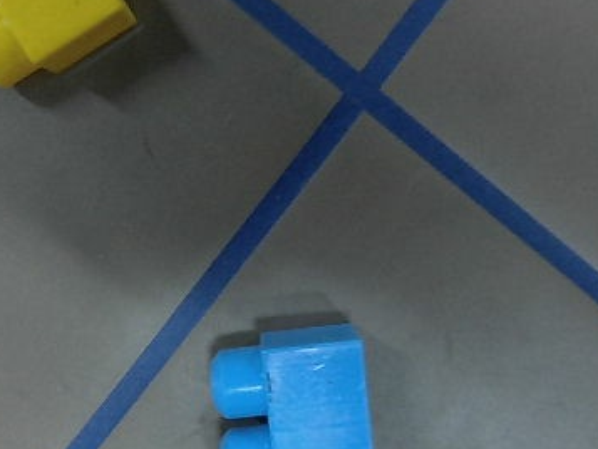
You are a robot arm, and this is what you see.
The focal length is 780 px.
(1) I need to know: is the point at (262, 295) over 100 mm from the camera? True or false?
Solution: True.
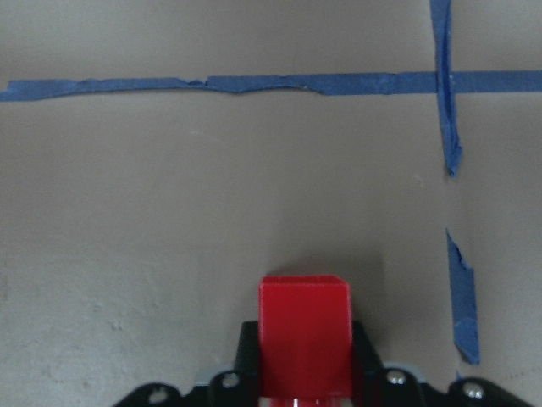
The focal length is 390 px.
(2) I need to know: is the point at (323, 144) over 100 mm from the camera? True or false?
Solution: True.
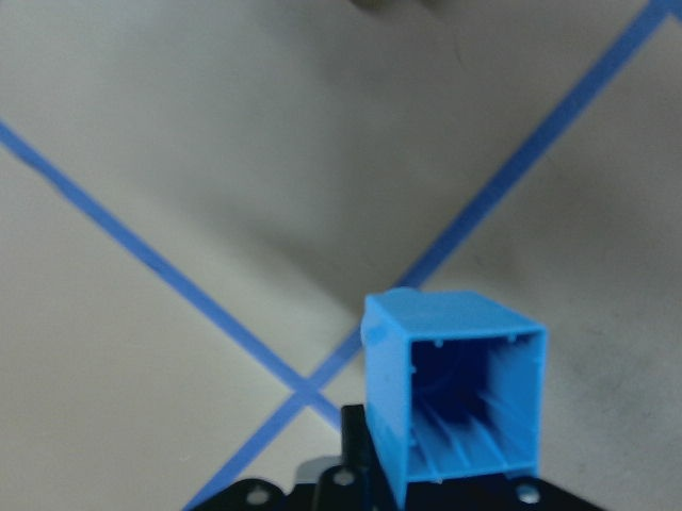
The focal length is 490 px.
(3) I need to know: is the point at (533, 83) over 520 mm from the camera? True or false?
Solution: False.
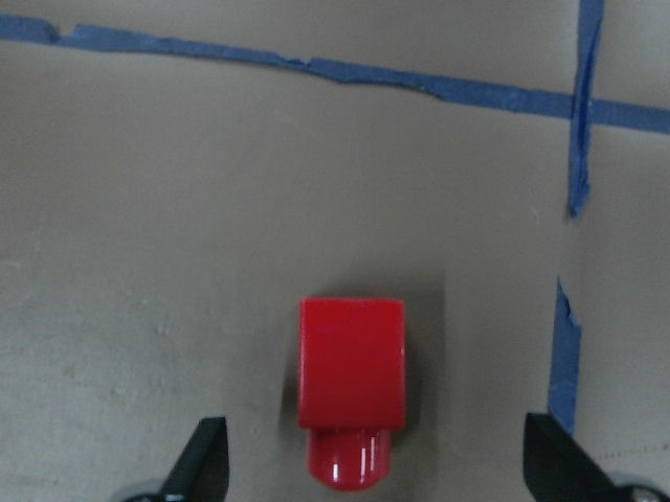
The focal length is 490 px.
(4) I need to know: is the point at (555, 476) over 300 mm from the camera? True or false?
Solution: False.
